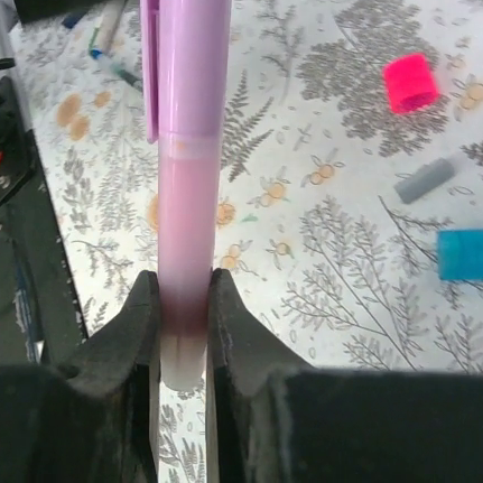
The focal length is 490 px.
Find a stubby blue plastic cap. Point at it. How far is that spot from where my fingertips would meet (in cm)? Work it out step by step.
Where the fingertips would meet: pixel (184, 279), depth: about 14.9 cm
Stubby blue plastic cap: pixel (471, 248), depth: about 24.1 cm
Forward = object depth - fingertip depth = 24.1 - 14.9 = 9.2 cm
Right of the fingertips: about 14.3 cm
Down from the fingertips: about -0.4 cm
Distance = sqrt(forward^2 + right^2 + down^2) = sqrt(9.2^2 + 14.3^2 + (-0.4)^2) = 17.0 cm
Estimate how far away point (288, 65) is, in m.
0.37
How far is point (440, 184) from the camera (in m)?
0.27
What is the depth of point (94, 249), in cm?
43.4
